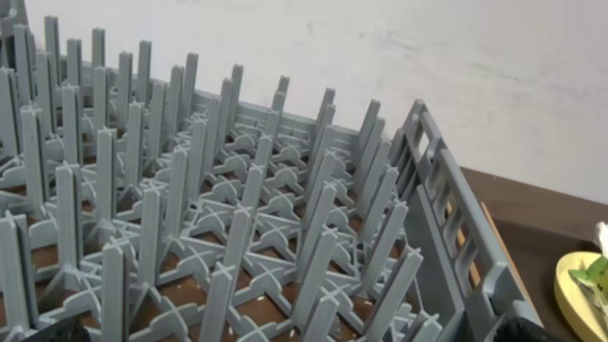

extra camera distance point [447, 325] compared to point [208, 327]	72 millimetres.
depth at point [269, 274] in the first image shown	307 millimetres.
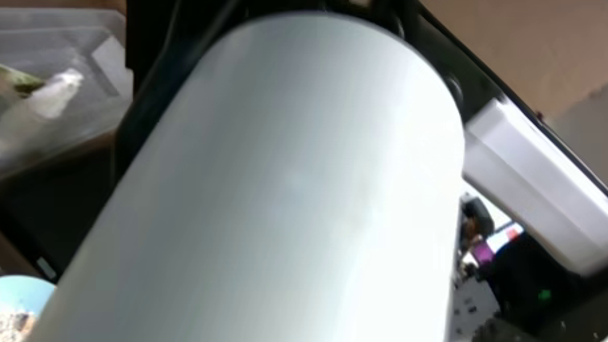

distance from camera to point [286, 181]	74 millimetres.
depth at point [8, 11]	452 millimetres.
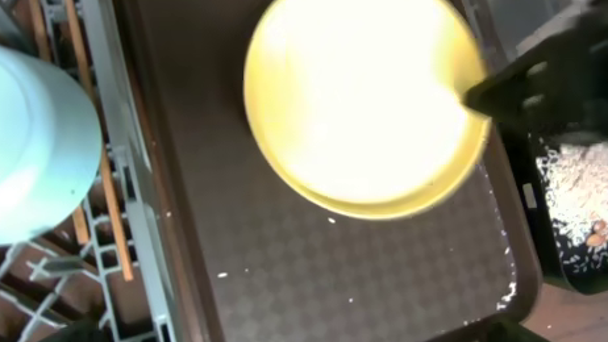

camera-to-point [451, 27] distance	354 millimetres.
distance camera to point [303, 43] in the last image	341 millimetres.
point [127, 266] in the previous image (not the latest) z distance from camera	67 millimetres.
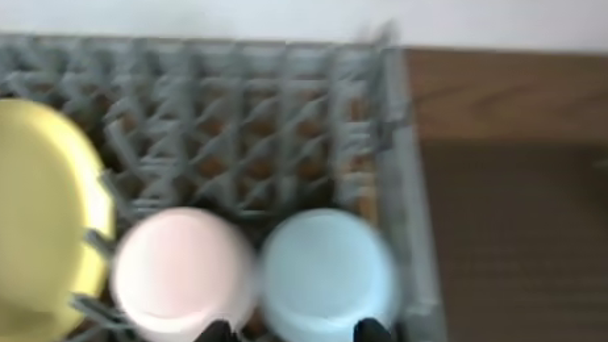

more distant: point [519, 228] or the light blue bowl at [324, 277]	Point [519, 228].
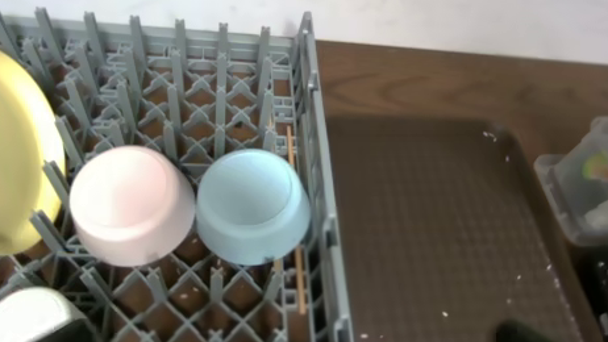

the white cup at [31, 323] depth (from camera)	288 millimetres.
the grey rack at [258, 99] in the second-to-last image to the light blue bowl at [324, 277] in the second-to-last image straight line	261 millimetres.
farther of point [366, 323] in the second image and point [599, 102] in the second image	Point [599, 102] in the second image.
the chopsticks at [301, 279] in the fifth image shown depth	443 millimetres.
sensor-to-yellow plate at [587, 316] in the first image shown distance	376 millimetres.
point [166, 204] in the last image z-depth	381 millimetres.
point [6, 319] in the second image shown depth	353 millimetres.
